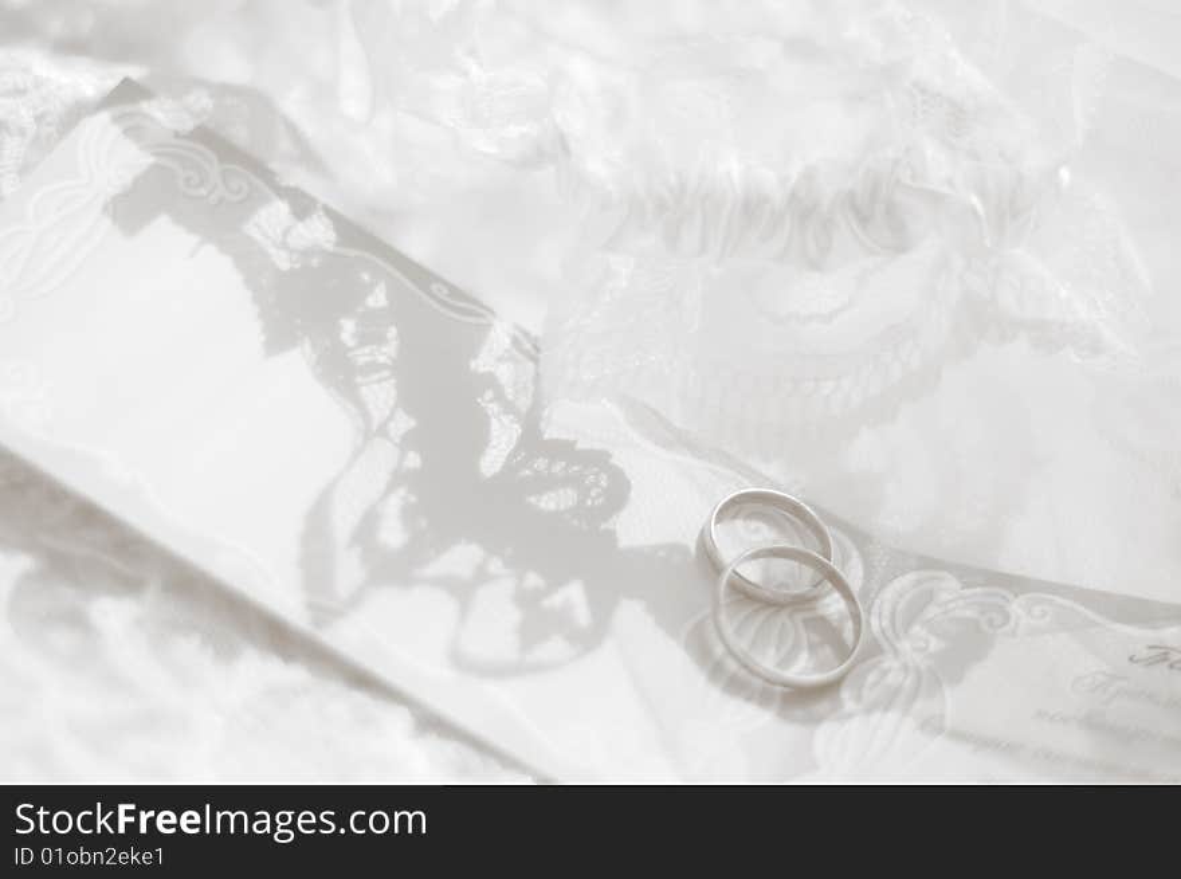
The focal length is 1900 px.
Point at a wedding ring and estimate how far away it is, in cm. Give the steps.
Pixel: (824, 576)
Edge pixels: (749, 549), (830, 683)
Span in pixels = sqrt((830 - 749)^2 + (683 - 549)^2) = 157 px
Real span: about 2.1 cm
Distance = focal length * real span / span in pixels = 1900 * 2.1 / 157 = 25.4 cm
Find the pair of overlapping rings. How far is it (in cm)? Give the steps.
Pixel: (780, 596)
Edge pixels: (742, 489), (820, 685)
Span in pixels = sqrt((820 - 742)^2 + (685 - 489)^2) = 211 px
Real span: about 2.8 cm
Distance = focal length * real span / span in pixels = 1900 * 2.8 / 211 = 25.2 cm
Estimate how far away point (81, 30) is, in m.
0.30
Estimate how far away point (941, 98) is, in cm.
25.0
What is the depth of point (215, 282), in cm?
27.4
